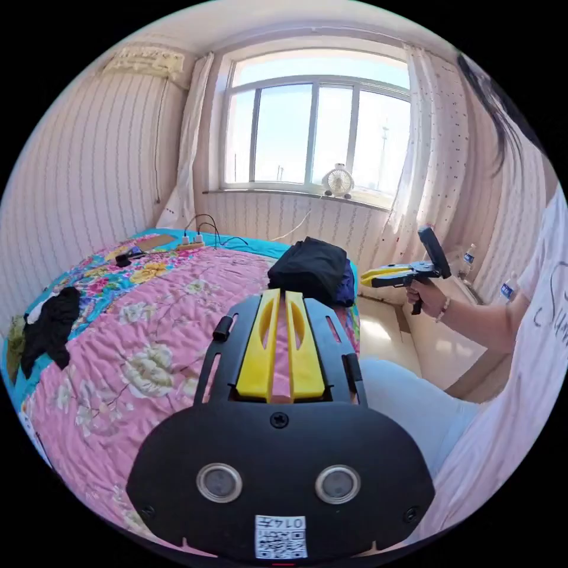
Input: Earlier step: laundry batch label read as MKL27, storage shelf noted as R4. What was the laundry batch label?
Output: MKL27
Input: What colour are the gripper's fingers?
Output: Yellow.
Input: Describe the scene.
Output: A bed with a floral cover stands in a bright room, with folded dark clothes and some cables lying on it. A person at the right holds a gripper with yellow fingers, and another such gripper is in the foreground. Behind them is a large window with curtains and a small fan on the sill.
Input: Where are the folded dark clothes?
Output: They are on the bed, near its edge.
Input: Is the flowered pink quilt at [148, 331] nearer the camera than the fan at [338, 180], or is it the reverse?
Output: flowered pink quilt
